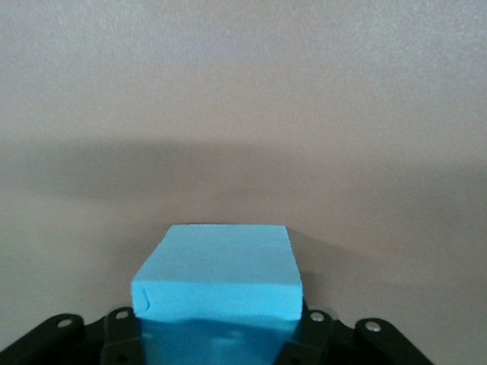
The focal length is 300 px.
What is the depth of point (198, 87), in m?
0.140
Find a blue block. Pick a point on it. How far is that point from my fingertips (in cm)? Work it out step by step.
Where the fingertips would meet: pixel (227, 297), depth ≈ 16.4 cm
Blue block: pixel (218, 285), depth ≈ 10.4 cm
Forward = object depth − fingertip depth = 10.4 − 16.4 = -6.0 cm
Right of the fingertips ≈ 0.1 cm
Down from the fingertips ≈ -2.7 cm
Straight-line distance = √(forward² + right² + down²) = √((-6.0)² + 0.1² + (-2.7)²) = 6.6 cm
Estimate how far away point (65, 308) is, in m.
0.192
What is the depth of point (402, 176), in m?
0.139
